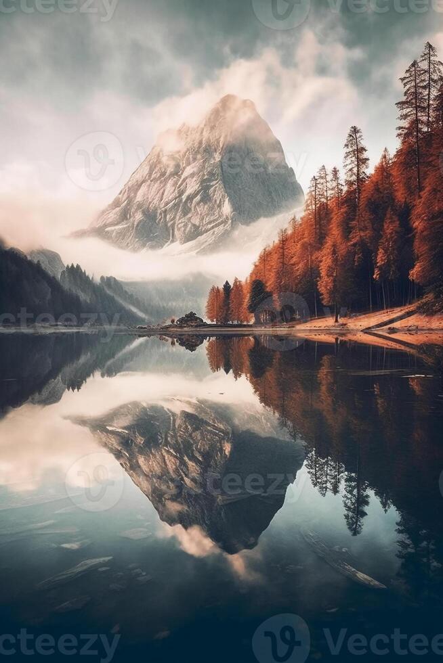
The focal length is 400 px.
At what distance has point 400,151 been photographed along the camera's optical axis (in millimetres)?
44469

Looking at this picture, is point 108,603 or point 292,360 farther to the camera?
point 292,360

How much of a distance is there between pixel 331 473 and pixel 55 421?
20.2 feet

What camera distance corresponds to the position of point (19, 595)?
322 centimetres

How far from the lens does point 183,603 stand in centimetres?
306

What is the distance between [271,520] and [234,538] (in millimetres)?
581

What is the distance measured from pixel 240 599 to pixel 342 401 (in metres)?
7.75

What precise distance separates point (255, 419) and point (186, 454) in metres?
2.56

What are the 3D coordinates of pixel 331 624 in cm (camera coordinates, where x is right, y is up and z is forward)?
(78, -207, 285)

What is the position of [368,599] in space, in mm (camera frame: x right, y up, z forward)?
(1129, -2053, 3096)

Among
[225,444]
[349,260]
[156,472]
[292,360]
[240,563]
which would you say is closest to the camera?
[240,563]

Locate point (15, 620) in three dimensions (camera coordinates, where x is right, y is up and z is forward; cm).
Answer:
(-149, -209, 292)

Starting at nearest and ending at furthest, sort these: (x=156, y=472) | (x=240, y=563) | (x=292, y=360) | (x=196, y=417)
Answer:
(x=240, y=563) < (x=156, y=472) < (x=196, y=417) < (x=292, y=360)

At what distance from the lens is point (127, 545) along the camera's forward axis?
13.1 feet

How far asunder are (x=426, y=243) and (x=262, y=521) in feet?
120

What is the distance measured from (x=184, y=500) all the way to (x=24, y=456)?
10.7 ft

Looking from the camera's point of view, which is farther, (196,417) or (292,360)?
(292,360)

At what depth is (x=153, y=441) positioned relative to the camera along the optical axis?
7.23 metres

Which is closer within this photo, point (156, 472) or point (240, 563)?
point (240, 563)

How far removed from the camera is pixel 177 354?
89.8ft

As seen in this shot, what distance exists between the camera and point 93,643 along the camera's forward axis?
2744 mm

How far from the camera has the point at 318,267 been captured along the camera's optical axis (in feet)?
196

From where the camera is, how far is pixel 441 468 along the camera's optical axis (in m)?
5.68
